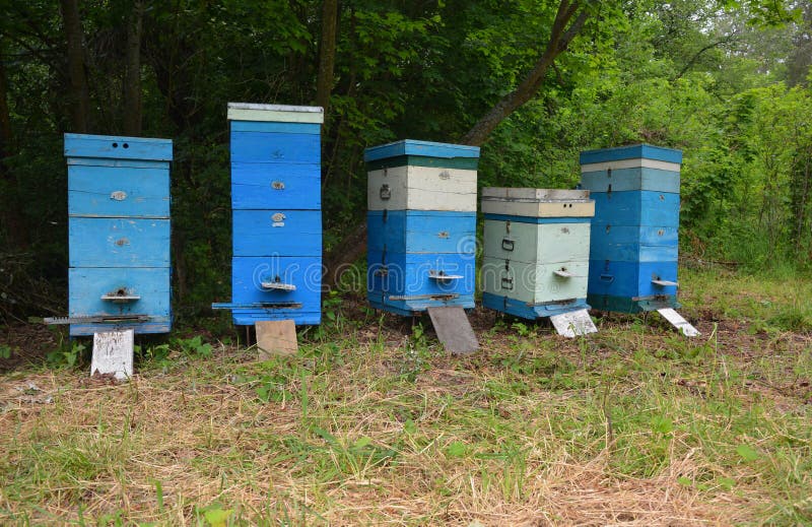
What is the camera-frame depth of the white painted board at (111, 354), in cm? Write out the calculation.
Edge pixels: (119, 329), (118, 380)
Actual size across the line of sight ≈ 31.8 cm
Apparent size = sqrt((119 - 118)^2 + (380 - 329)^2) = 51 px
Focal length ≈ 630 px
Depth = focal length * actual size / apparent size = 630 * 31.8 / 51 = 392.8 cm
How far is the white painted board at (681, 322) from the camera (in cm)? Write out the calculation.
Edge pixels: (662, 308), (695, 337)
Actual size across the line of sight ≈ 37.0 cm
Apparent size = sqrt((695 - 662)^2 + (337 - 308)^2) = 44 px
Depth = focal length * actual size / apparent size = 630 * 37.0 / 44 = 529.8 cm
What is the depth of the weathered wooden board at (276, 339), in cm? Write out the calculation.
Edge pixels: (255, 339), (297, 339)
Actual size across the line of sight ≈ 28.1 cm
Apparent size = 297 - 255 = 42 px
Depth = focal length * actual size / apparent size = 630 * 28.1 / 42 = 421.5 cm
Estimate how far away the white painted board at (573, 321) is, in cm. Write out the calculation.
Edge pixels: (554, 328), (592, 319)
Actual size across the line of sight ≈ 32.0 cm
Apparent size = sqrt((592 - 554)^2 + (328 - 319)^2) = 39 px
Depth = focal length * actual size / apparent size = 630 * 32.0 / 39 = 516.9 cm
